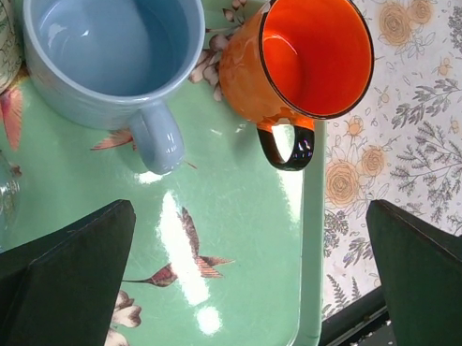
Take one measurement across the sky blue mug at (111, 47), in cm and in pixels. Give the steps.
Real size ≈ 8.4 cm
Endpoints: (22, 32), (195, 62)
Size in the image = √((195 - 22)² + (62 - 32)²) = 176 px
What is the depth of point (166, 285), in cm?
29.6
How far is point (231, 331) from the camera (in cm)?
31.7
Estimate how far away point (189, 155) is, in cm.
30.7
